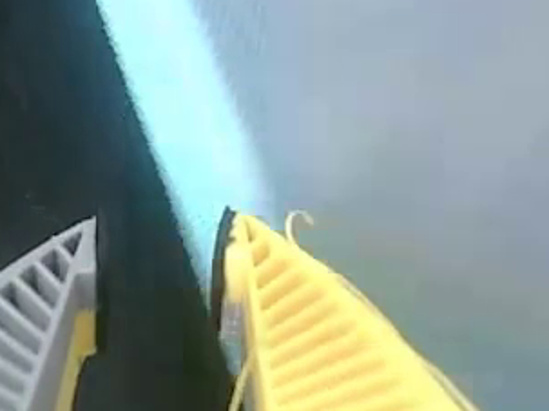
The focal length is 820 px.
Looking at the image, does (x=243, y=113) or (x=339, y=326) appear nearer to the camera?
(x=339, y=326)

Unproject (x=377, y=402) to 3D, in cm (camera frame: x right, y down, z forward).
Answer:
(1.1, 2.1, 9.2)

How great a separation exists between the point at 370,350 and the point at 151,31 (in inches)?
3.24

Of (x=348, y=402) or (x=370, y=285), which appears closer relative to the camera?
(x=348, y=402)

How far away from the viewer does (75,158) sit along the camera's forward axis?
16.1 cm

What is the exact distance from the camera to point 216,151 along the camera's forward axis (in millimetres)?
152

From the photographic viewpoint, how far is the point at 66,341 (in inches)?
4.32

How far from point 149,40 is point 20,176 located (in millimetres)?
37

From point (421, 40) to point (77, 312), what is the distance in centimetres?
8.0

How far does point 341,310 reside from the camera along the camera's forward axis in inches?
4.12

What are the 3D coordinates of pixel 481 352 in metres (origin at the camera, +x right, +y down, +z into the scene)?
(0.034, 0.024, 0.145)

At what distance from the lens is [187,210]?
0.504ft

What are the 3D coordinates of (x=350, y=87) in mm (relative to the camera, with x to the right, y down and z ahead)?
(14, -22, 152)

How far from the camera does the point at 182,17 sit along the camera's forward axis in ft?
0.507

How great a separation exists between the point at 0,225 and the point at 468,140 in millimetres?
89

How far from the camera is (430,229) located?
14.8 centimetres

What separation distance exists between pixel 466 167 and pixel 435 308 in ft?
0.082

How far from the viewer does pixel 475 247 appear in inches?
5.80

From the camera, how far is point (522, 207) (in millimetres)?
148

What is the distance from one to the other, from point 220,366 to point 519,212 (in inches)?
2.38
